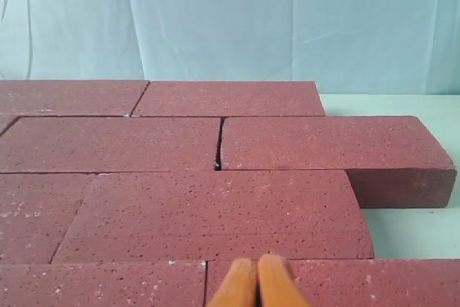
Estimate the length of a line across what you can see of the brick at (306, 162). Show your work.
Actual size ~ 22.9 cm
Edges: (222, 162), (452, 162)
Apparent size = 452 - 222 = 230 px
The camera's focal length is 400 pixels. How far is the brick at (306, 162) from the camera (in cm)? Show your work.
Distance from the camera = focal length * actual size / apparent size = 400 * 22.9 / 230 = 39.8 cm
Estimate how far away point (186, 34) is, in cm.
65.2
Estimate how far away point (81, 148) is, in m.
0.42
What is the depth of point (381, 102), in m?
0.65
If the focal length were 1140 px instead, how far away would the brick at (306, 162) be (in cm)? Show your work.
Distance from the camera = focal length * actual size / apparent size = 1140 * 22.9 / 230 = 113.5 cm
